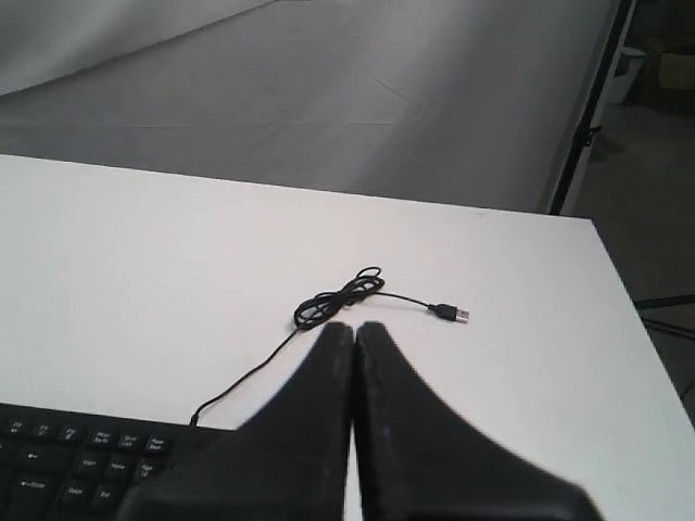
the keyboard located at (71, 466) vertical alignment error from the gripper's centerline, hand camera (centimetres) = down by 19.7
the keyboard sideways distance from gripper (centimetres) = left by 18.5
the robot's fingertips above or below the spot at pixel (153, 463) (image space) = above
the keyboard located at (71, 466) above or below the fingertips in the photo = below
